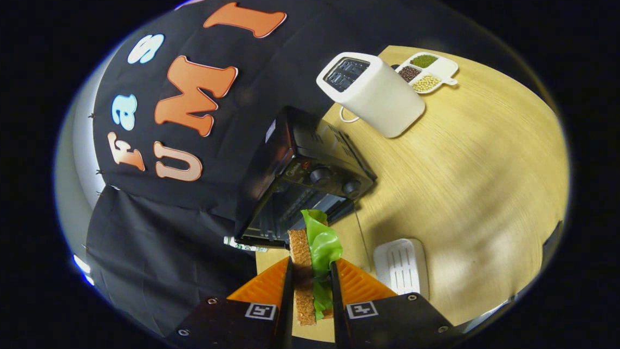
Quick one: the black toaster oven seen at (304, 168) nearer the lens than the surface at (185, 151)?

Yes

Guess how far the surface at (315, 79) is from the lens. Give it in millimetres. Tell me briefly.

The surface at (315, 79) sits about 543 mm away.

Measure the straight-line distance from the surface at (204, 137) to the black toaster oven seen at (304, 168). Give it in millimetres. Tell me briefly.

Around 610 mm.

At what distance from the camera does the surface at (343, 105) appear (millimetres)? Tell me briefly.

Around 260 mm.

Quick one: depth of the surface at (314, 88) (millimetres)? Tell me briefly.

569 mm or so.

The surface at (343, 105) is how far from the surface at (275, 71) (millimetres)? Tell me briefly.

403 mm or so.

